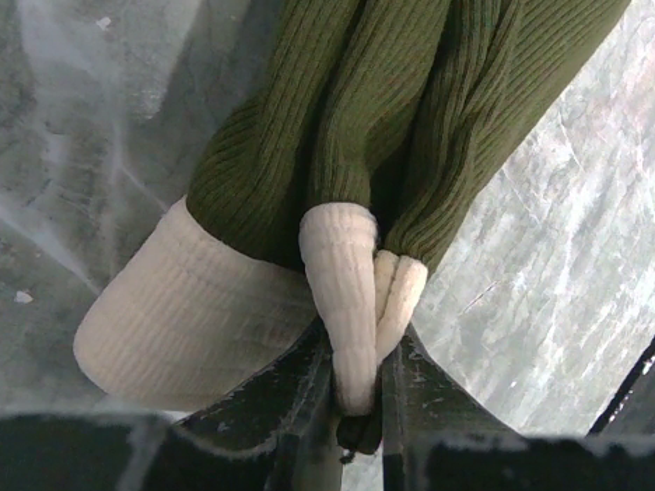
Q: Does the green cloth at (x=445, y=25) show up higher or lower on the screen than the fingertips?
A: higher
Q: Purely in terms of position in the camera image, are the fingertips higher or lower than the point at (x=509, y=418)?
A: higher
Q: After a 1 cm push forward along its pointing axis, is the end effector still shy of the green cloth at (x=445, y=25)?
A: yep
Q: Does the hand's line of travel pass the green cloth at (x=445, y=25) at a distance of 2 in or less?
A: nope
